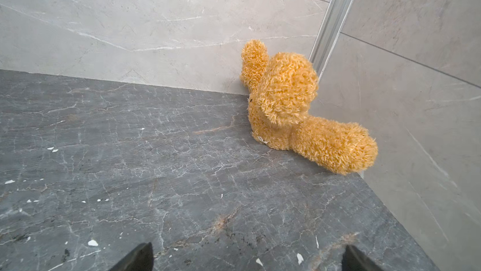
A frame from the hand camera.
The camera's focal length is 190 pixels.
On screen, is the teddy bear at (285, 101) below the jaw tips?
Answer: No.
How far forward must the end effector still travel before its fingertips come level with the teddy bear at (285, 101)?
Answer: Something like 14.2 centimetres.
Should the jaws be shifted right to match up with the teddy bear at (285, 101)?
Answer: Yes
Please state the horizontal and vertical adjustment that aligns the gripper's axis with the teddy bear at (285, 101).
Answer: The gripper should go 3.6 centimetres to the right and 3.2 centimetres up.
